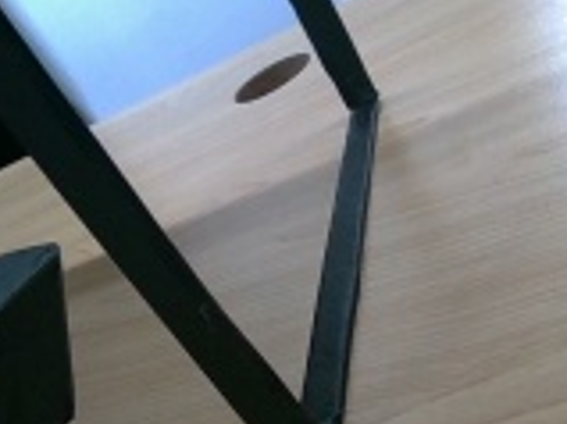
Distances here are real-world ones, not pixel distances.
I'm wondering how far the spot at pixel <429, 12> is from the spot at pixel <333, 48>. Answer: 10.1 cm
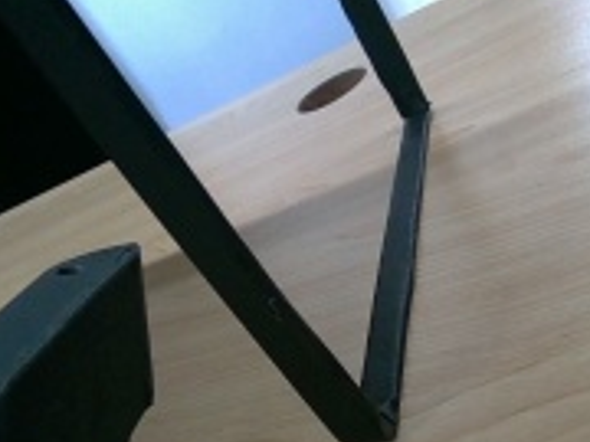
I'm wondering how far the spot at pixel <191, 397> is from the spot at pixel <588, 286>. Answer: 13.8 cm
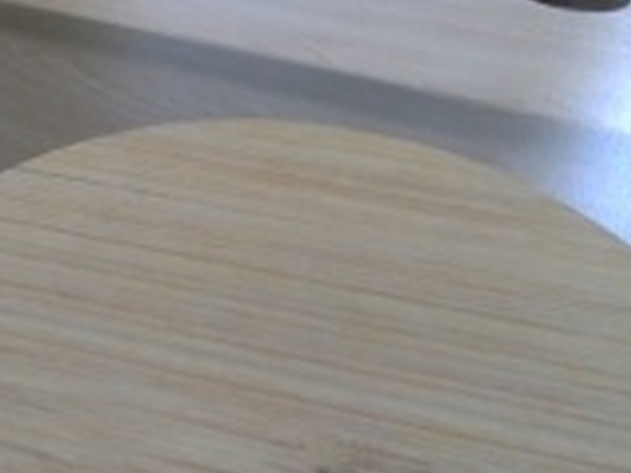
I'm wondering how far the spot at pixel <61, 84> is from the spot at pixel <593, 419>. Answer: 28.0 cm
